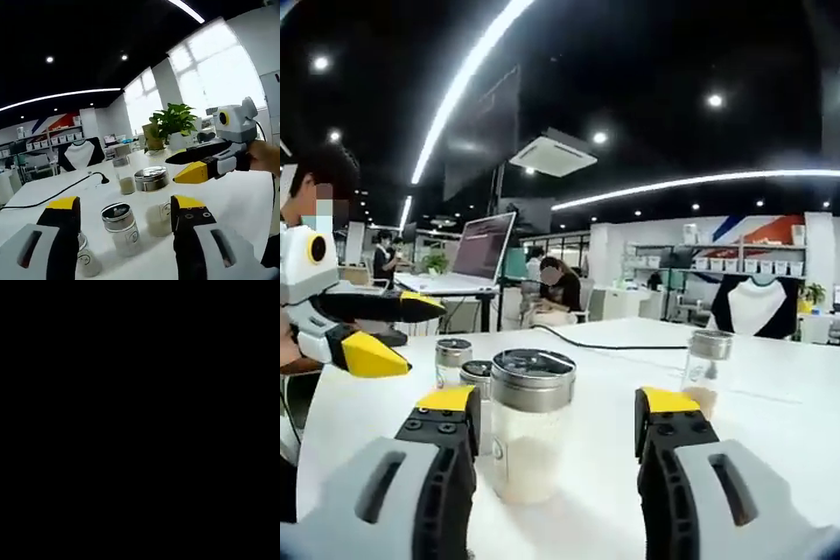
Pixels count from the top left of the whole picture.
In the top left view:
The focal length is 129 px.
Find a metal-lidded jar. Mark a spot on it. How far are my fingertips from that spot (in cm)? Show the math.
Where the fingertips would meet: pixel (123, 190), depth ≈ 12.4 cm
Metal-lidded jar: pixel (151, 177), depth ≈ 17.3 cm
Ahead = object depth − fingertip depth = 17.3 − 12.4 = 4.9 cm
Right of the fingertips ≈ 3.8 cm
Down from the fingertips ≈ 0.2 cm
Distance = √(ahead² + right² + down²) = √(4.9² + 3.8² + 0.2²) = 6.2 cm
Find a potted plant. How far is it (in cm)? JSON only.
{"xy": [173, 122], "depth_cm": 92.9}
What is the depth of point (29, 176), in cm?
340.0
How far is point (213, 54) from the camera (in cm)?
155.7
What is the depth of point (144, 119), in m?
3.865
